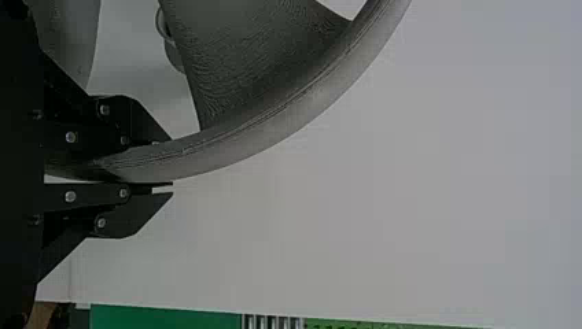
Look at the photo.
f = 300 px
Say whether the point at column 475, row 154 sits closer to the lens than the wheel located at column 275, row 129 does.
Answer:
no
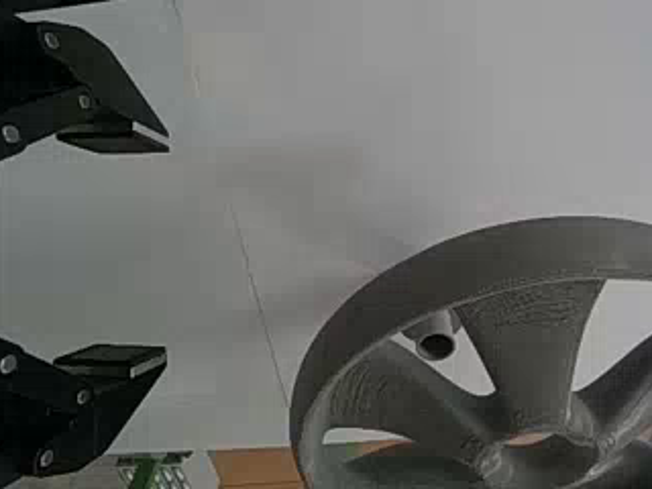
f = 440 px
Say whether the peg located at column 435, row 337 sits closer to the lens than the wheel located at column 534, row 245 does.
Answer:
no
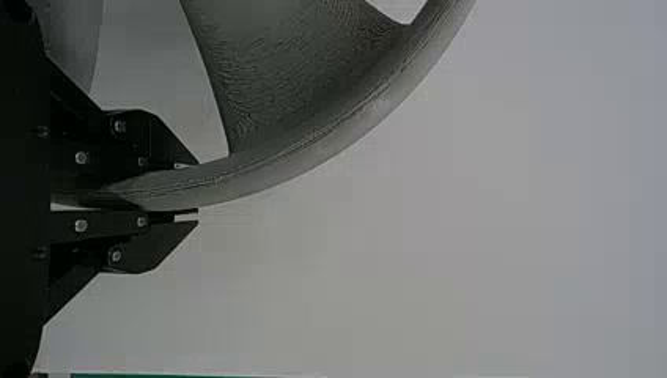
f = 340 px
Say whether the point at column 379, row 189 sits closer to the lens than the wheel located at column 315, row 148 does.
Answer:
no
